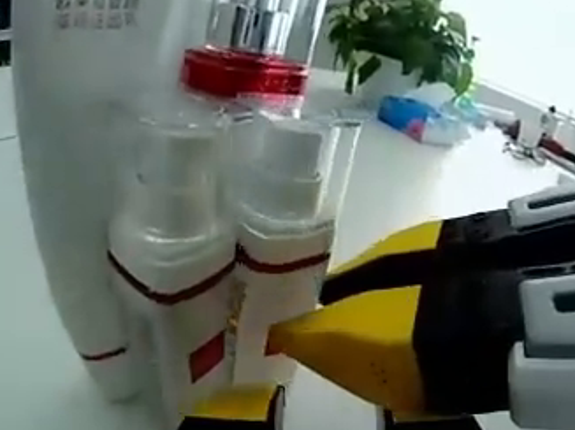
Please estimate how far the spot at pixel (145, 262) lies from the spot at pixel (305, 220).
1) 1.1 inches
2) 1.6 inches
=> 2
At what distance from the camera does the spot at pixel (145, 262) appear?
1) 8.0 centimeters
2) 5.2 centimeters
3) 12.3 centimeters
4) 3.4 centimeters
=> 1
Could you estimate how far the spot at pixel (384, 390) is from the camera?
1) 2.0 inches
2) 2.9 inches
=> 2
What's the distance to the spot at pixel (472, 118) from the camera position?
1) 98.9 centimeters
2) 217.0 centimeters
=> 1
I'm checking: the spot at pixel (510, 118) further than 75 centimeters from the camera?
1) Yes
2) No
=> 1
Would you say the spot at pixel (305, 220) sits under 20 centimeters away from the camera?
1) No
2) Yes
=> 2
